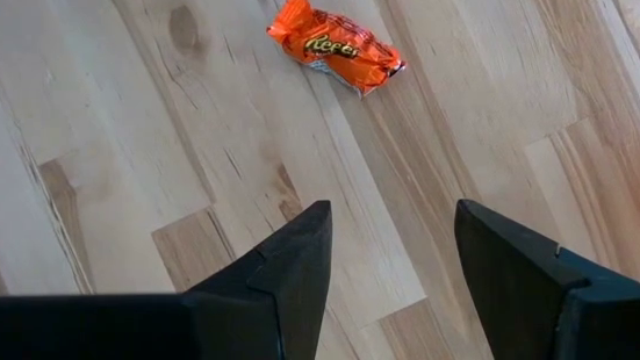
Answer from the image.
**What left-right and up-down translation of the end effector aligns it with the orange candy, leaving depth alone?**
Left by 3.6 centimetres, up by 4.2 centimetres

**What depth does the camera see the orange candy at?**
20.5 centimetres

